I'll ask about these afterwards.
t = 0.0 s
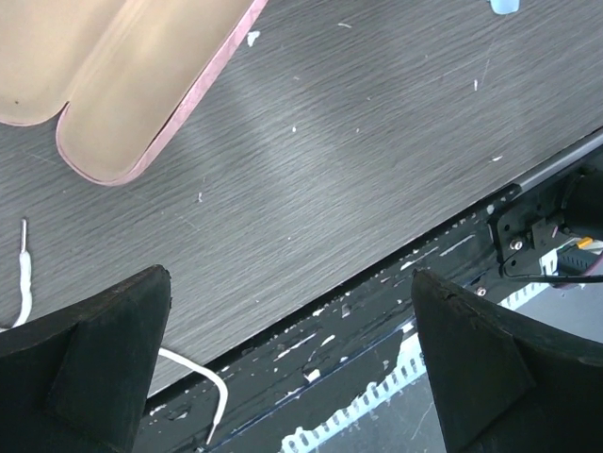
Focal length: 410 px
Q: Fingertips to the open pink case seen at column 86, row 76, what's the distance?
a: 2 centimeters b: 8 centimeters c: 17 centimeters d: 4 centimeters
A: c
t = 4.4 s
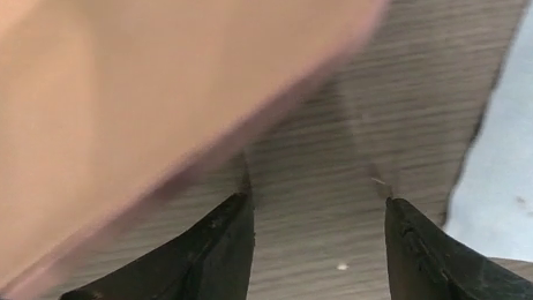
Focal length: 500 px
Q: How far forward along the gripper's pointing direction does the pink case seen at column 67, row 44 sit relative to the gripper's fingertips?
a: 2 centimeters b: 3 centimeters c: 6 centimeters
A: a
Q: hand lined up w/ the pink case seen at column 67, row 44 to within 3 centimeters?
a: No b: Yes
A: a
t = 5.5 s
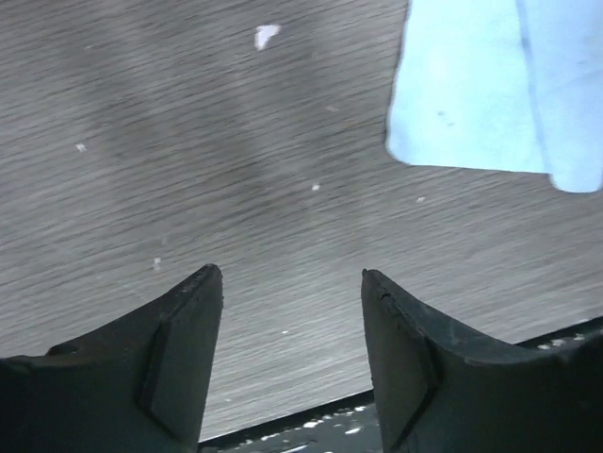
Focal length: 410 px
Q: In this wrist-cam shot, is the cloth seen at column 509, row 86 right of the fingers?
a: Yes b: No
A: a
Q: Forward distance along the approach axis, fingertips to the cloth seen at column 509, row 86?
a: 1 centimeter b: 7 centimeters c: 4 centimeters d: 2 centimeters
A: b
